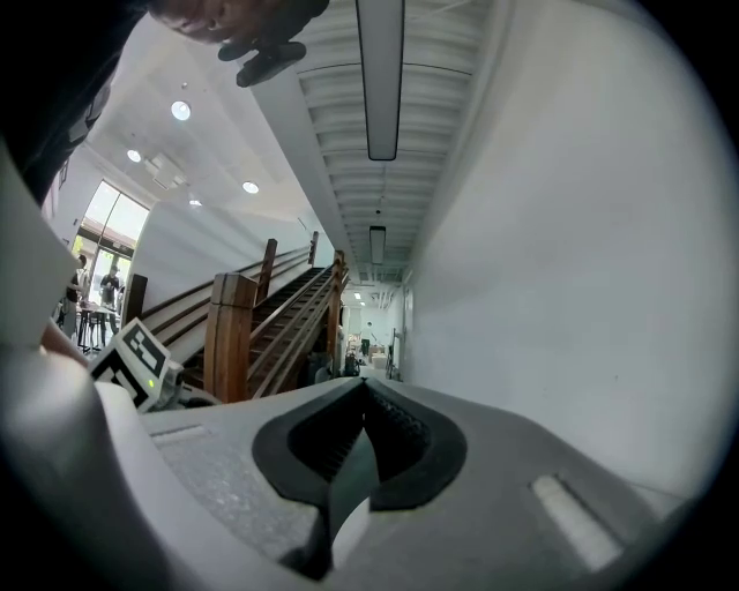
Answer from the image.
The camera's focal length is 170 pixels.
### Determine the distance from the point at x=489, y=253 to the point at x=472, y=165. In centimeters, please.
59 cm

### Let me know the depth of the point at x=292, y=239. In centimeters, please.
453 cm

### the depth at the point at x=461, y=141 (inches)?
37 in

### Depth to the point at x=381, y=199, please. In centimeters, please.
200 cm

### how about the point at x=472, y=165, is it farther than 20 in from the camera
Yes

